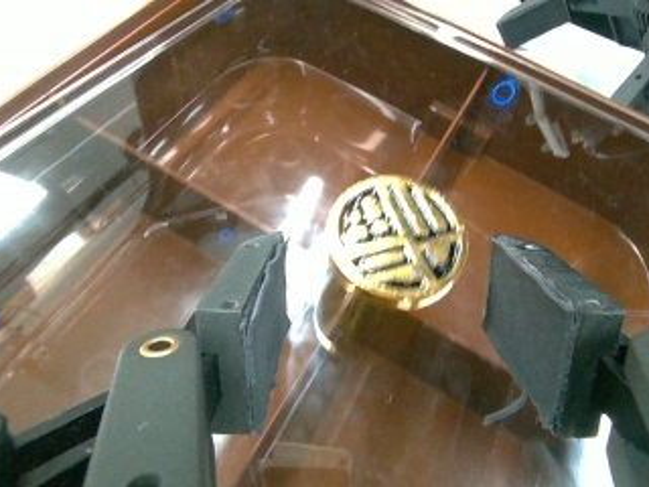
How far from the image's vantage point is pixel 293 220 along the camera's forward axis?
0.665 ft

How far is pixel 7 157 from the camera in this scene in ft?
0.53

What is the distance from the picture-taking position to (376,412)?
169 millimetres

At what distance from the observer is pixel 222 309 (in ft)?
0.24

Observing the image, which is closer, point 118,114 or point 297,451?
point 297,451

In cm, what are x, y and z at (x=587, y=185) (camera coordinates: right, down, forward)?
(13.1, -2.9, 21.1)

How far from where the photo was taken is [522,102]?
198 millimetres

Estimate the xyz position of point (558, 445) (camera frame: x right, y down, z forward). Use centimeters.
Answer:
(9.3, 8.0, 16.8)

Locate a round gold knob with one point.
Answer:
(398, 242)

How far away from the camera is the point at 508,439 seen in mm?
168

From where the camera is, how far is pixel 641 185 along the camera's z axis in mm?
192

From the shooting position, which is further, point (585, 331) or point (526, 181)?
point (526, 181)

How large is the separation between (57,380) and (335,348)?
10.2 centimetres

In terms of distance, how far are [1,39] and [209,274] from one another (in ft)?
0.57

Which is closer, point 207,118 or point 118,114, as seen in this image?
point 118,114

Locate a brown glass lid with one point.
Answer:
(224, 130)

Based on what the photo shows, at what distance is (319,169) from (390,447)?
128 mm

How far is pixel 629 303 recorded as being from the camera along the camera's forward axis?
19.8cm

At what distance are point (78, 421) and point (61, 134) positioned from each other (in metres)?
0.14
